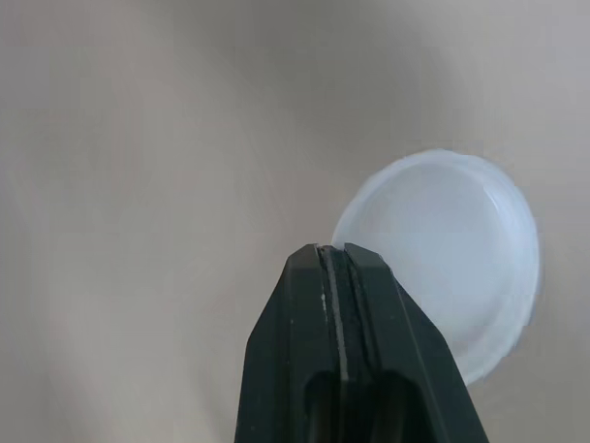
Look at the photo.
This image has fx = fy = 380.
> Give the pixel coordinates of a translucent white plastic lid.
<443, 246>
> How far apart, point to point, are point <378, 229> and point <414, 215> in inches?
0.4 inches
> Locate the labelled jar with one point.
not in the image
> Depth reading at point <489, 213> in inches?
4.2 inches
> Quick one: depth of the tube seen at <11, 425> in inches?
not visible
